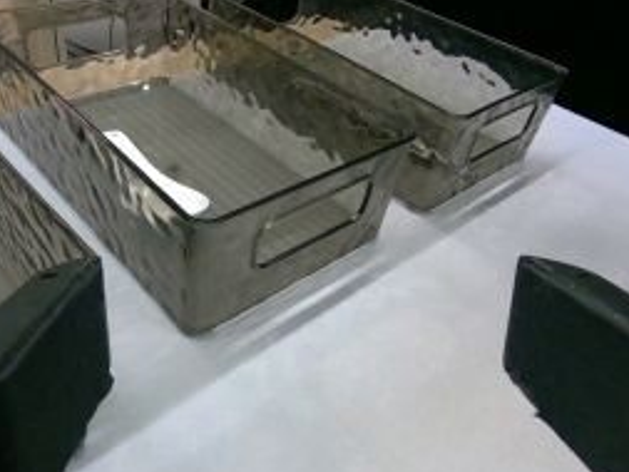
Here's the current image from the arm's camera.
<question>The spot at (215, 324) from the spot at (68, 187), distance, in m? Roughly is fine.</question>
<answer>0.13m</answer>
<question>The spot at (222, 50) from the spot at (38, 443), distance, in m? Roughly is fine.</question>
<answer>0.38m</answer>
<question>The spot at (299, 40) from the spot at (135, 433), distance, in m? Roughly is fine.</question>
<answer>0.30m</answer>
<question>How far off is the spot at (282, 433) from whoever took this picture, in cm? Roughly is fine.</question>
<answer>24cm</answer>
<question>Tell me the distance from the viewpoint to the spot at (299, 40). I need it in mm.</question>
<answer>403mm</answer>
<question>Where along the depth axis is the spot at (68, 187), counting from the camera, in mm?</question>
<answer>313mm</answer>
